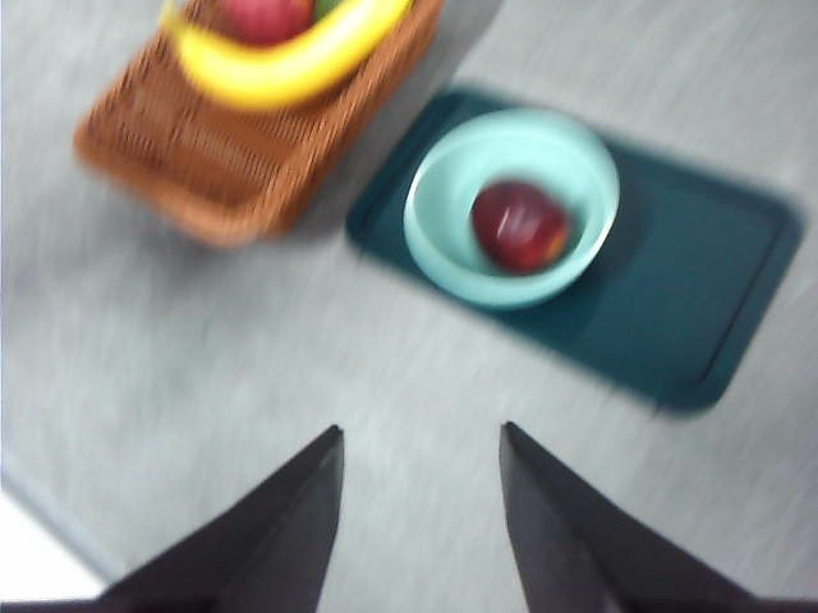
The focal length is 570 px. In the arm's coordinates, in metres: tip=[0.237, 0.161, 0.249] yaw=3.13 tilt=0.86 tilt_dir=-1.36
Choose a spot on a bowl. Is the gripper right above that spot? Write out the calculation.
Bowl: at (440, 235)
Going straight down, the gripper lands at: (517, 534)
Offset right in the image ≈ -0.033 m
Offset up in the image ≈ 0.173 m
Image right, in the arm's axes = (cos(yaw), sin(yaw)) = (cos(3.13), sin(3.13)) = (-1.000, 0.012)
Image up, in the arm's axes = (-sin(yaw), cos(yaw)) = (-0.012, -1.000)
Move = offset right · image right + offset up · image up = -0.033 · (-1.000, 0.012) + 0.173 · (-0.012, -1.000) = (0.031, -0.173) m
New position = tip + move = (0.237, 0.161) + (0.031, -0.173) = (0.268, -0.012) m
Length of the move = √(0.031² + (-0.173)²) = 0.176 m
Lined up (within 0.02 m)? 0.176 ≥ 0.02, so no
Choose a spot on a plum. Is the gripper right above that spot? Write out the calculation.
Plum: at (518, 225)
Going straight down, the gripper lands at: (517, 534)
Offset right in the image ≈ 0.016 m
Offset up in the image ≈ 0.163 m
Image right, in the arm's axes = (cos(yaw), sin(yaw)) = (cos(3.13), sin(3.13)) = (-1.000, 0.012)
Image up, in the arm's axes = (-sin(yaw), cos(yaw)) = (-0.012, -1.000)
Move = offset right · image right + offset up · image up = 0.016 · (-1.000, 0.012) + 0.163 · (-0.012, -1.000) = (-0.018, -0.163) m
New position = tip + move = (0.237, 0.161) + (-0.018, -0.163) = (0.219, -0.002) m
Length of the move = √((-0.018)² + (-0.163)²) = 0.164 m
Lined up (within 0.02 m)? 0.164 ≥ 0.02, so no
